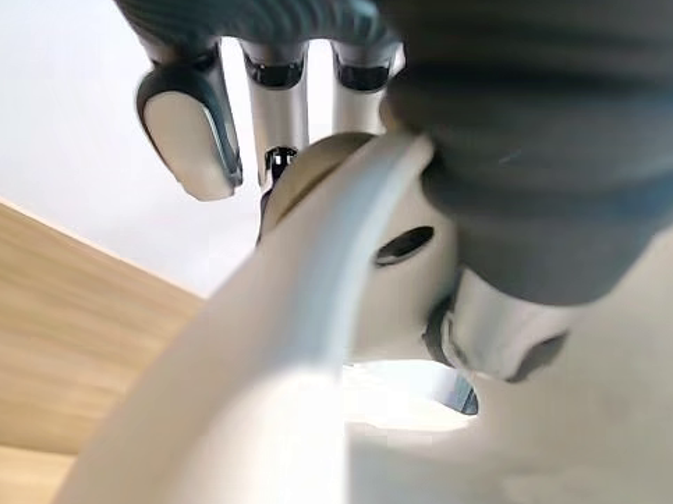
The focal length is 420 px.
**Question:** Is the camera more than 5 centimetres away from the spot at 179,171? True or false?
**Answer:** true

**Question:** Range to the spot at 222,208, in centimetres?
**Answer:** about 17.8 centimetres

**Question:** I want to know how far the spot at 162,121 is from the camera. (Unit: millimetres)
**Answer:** about 81 millimetres

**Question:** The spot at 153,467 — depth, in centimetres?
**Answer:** about 4.4 centimetres

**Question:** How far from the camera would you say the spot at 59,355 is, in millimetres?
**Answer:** about 99 millimetres

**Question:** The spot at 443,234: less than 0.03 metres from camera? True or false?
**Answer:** false

